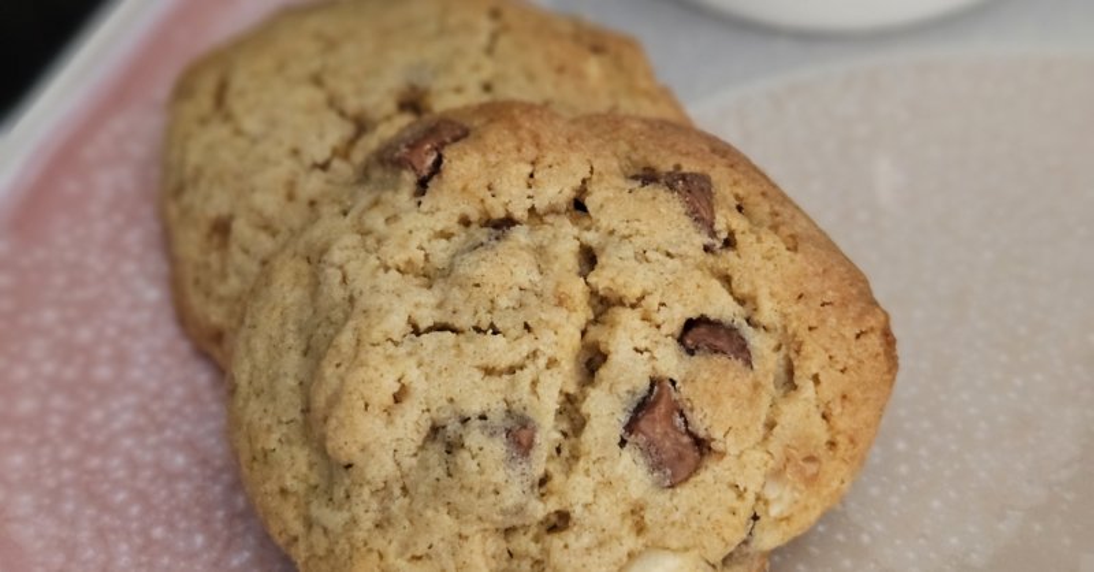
How far is the chocolate chunk @ (663, 435) from me, looking through this camera?
a: 21.1 cm
b: 39.3 cm
-> a
How big is the chocolate chunk @ (663, 435) along its longest side?
a: 2.2 cm
b: 1.1 cm
-> b
